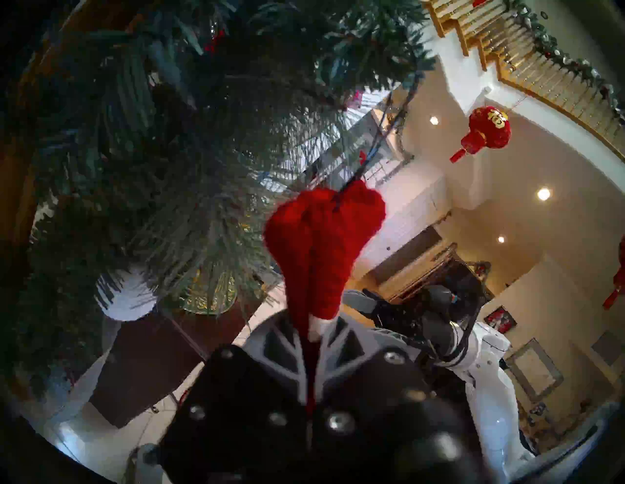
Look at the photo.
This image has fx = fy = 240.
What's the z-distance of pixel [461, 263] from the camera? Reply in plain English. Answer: From the viewpoint of this photo, pixel [461, 263] is 464.7 centimeters away.
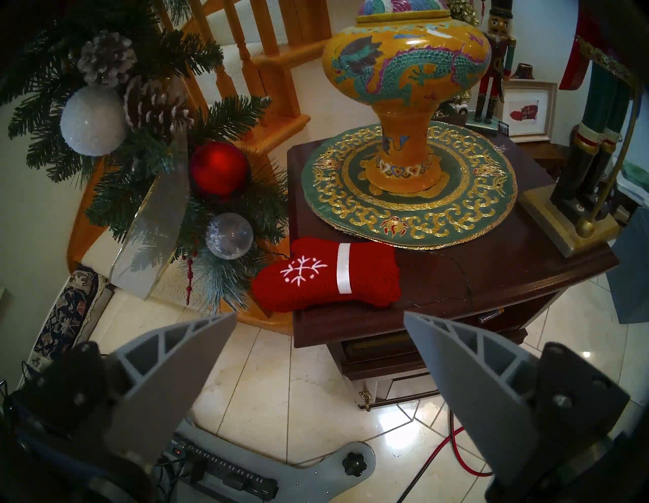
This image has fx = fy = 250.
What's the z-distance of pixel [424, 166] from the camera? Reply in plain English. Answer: From the viewpoint of this photo, pixel [424, 166] is 26.7 centimeters away.
